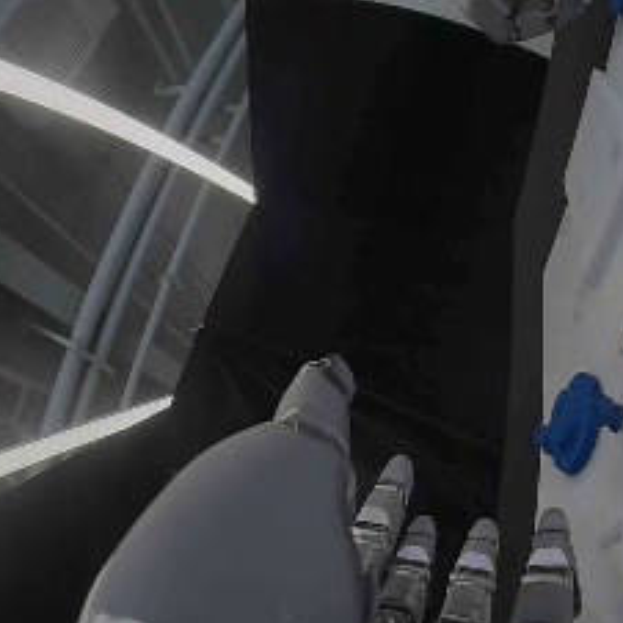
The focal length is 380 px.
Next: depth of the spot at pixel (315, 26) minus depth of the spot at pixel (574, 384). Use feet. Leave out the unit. 3.7
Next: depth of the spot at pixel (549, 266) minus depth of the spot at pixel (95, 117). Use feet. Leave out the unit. -3.9
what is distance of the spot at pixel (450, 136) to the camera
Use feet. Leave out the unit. 4.4
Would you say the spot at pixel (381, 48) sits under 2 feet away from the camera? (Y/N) N.
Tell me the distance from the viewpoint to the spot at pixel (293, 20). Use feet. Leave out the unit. 4.5
